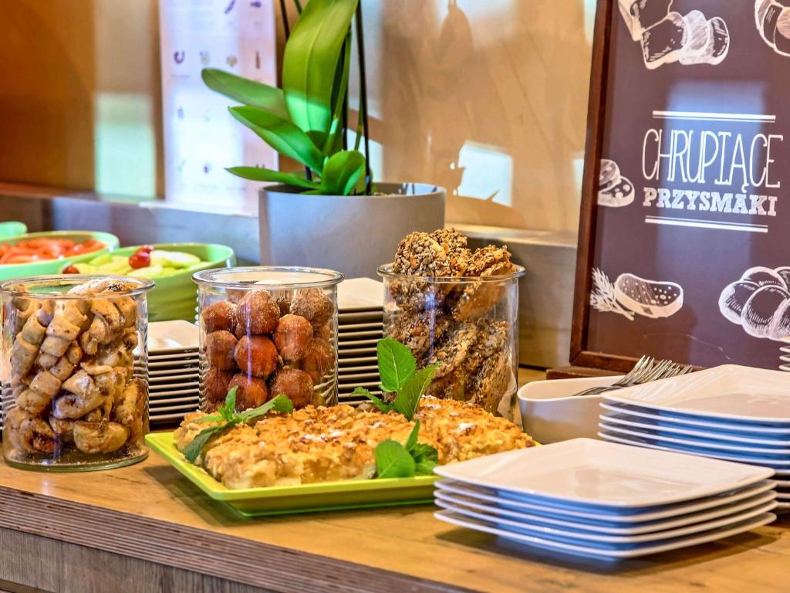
the glass jar with seeded cookies at (457, 316) breadth - 12 cm
longest extent of the white square plate at (604, 474) - 24 cm
true distance the gray ceramic planter at (346, 226) to the green serving tray at (302, 492) - 66 cm
the gray ceramic planter overall length - 20 cm
